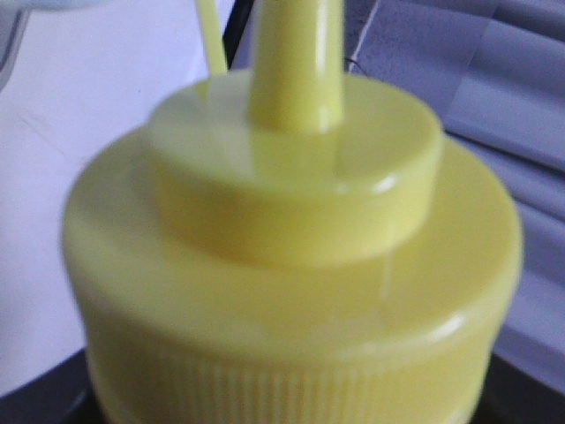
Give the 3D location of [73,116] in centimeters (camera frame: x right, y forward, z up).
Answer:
(-10.6, 22.6, 4.4)

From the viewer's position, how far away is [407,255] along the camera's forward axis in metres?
0.061

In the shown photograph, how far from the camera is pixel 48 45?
0.199 metres

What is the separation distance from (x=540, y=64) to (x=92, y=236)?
91.8 centimetres

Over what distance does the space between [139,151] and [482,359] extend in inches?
2.50

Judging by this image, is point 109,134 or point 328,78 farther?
point 109,134

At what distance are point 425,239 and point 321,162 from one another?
0.019 meters

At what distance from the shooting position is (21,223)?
225mm

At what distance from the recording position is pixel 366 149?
2.56 inches

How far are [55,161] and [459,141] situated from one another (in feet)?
2.518

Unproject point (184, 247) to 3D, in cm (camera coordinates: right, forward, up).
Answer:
(-1.3, 5.9, -0.6)

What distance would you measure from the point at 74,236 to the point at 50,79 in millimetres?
177

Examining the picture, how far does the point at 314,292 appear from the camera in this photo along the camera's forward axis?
0.179 feet

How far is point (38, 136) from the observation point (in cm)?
21.3

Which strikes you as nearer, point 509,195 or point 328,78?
point 328,78

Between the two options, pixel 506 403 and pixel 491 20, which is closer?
pixel 506 403

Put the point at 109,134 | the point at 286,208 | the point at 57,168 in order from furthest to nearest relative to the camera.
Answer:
the point at 109,134 > the point at 57,168 > the point at 286,208

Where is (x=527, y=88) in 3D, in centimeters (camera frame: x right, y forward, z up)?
(45.6, 80.7, 20.8)

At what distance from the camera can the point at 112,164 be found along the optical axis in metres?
0.074

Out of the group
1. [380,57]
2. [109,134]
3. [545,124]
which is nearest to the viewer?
[109,134]

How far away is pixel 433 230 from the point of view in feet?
0.216

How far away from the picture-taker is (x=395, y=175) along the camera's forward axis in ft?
0.201
